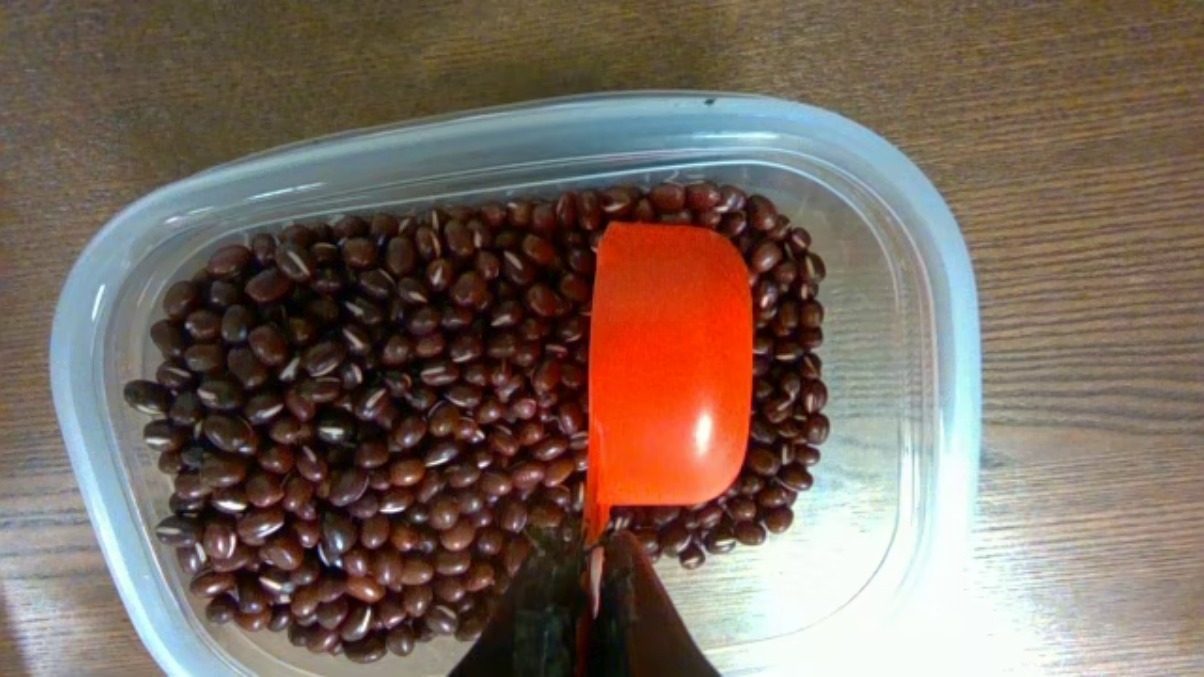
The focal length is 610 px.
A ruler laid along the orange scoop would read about 5.4 cm.
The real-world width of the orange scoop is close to 3.1 cm.
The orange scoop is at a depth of 11.0 cm.
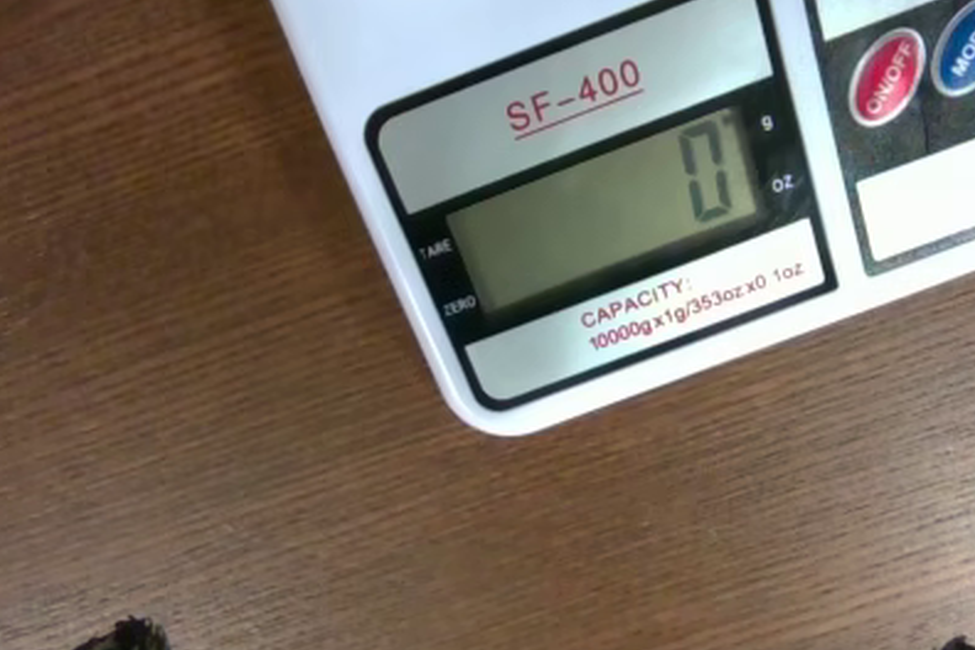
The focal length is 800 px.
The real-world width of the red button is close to 1.0 cm.
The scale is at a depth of 13.6 cm.
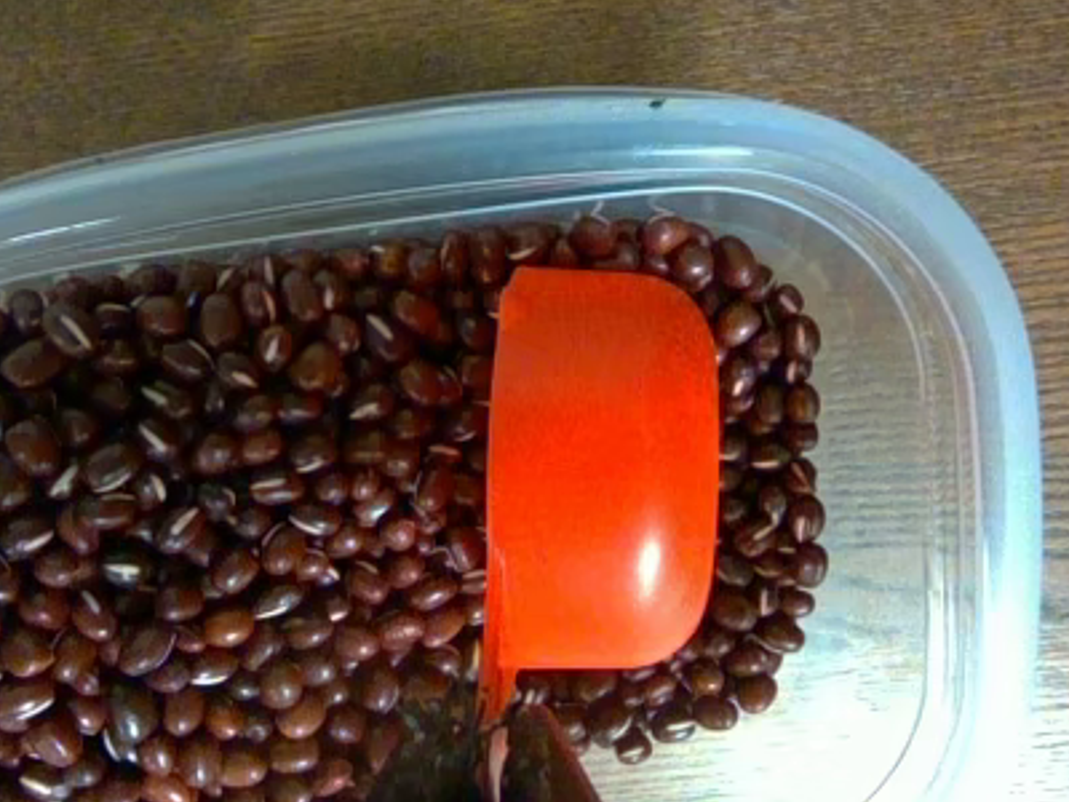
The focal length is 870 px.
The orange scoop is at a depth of 10.9 cm.
